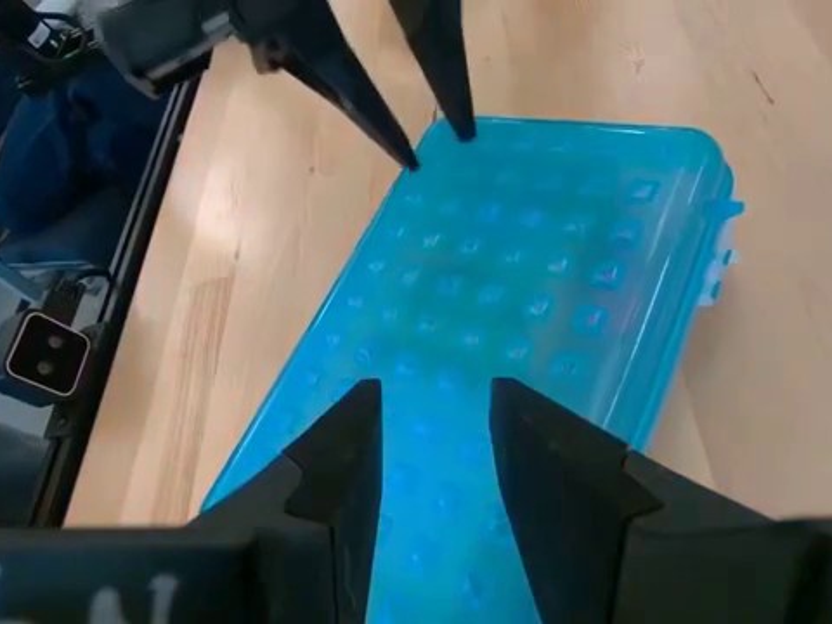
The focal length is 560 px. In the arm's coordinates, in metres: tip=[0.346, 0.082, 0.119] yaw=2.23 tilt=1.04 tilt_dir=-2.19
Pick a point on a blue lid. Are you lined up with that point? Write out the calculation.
Blue lid: pixel (527, 271)
Where the gripper would land, going straight down: (571, 548)
Gap right in the image ≈ 0.011 m, after correcting for the viewing angle (in raw pixels, the point is left of the landing spot)
Gap up in the image ≈ 0.073 m
Image right, in the arm's axes = (cos(yaw), sin(yaw)) = (cos(2.23), sin(2.23)) = (-0.612, 0.790)
Image up, in the arm's axes = (-sin(yaw), cos(yaw)) = (-0.790, -0.612)
Move = gap right · image right + gap up · image up = 0.011 · (-0.612, 0.790) + 0.073 · (-0.790, -0.612) = (-0.064, -0.036) m
New position = tip + move = (0.346, 0.082) + (-0.064, -0.036) = (0.282, 0.046) m
Length of the move = √((-0.064)² + (-0.036)²) = 0.073 m
Lined up (within 0.02 m)? 0.073 ≥ 0.02, so no
